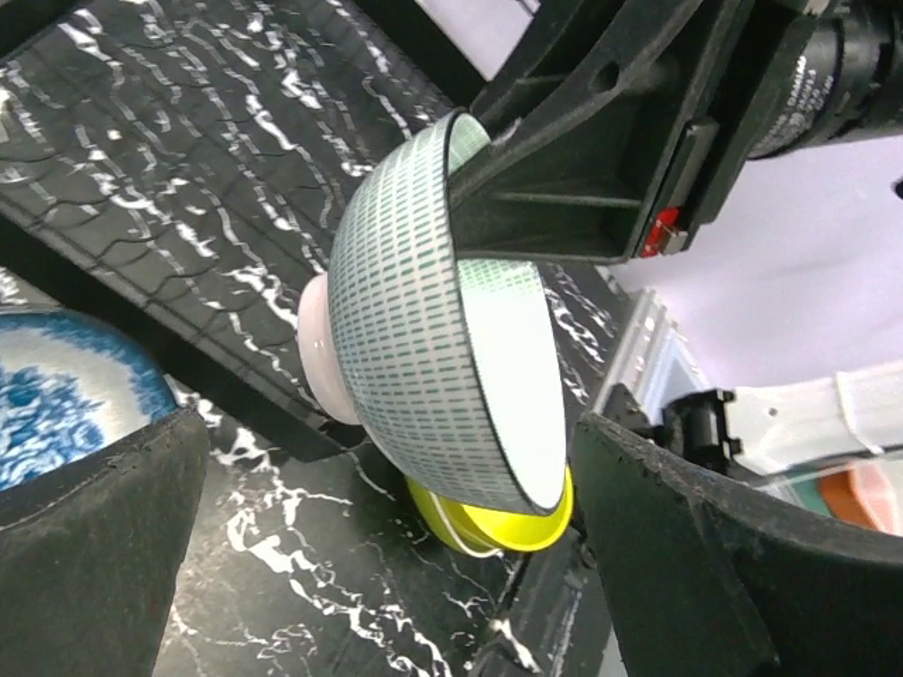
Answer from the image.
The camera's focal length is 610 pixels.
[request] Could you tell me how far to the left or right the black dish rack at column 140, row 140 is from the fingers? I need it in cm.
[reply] I'd say 16.9 centimetres left.
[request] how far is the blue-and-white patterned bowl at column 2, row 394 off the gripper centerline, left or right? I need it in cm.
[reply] About 16.6 centimetres left, I think.
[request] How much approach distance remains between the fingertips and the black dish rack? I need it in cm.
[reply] The black dish rack is 28.2 centimetres ahead.
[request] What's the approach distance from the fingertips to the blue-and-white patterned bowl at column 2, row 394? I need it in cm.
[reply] That'd be 6.6 centimetres.
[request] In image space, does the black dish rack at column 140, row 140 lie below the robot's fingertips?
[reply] No.
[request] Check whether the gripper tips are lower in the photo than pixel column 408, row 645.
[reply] No.
